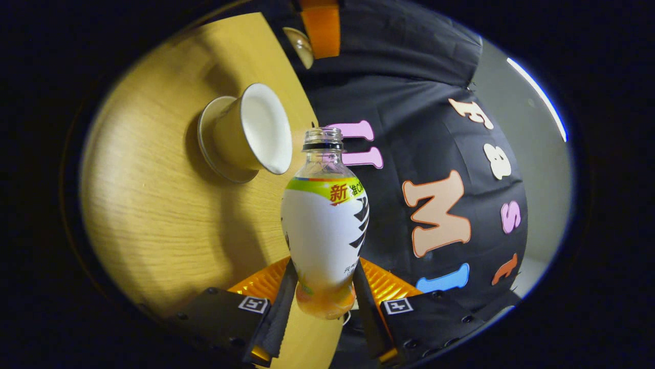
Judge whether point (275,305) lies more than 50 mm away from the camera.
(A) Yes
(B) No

(A) Yes

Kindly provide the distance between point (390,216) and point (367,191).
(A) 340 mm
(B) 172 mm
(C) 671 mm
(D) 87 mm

(B) 172 mm

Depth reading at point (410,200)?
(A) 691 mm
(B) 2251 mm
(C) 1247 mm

(A) 691 mm

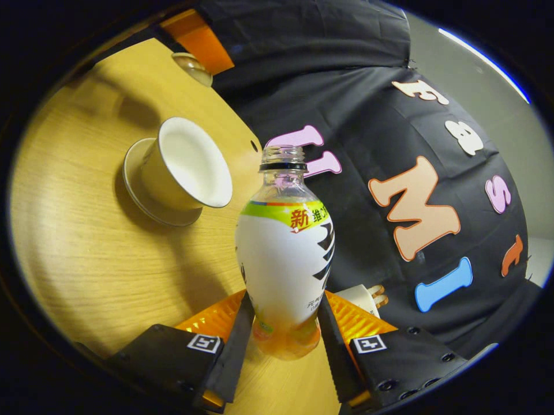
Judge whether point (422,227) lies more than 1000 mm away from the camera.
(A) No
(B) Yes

(A) No

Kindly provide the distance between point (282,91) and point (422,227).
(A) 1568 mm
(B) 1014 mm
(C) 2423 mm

(B) 1014 mm

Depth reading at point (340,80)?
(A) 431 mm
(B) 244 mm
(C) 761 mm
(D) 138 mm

(C) 761 mm

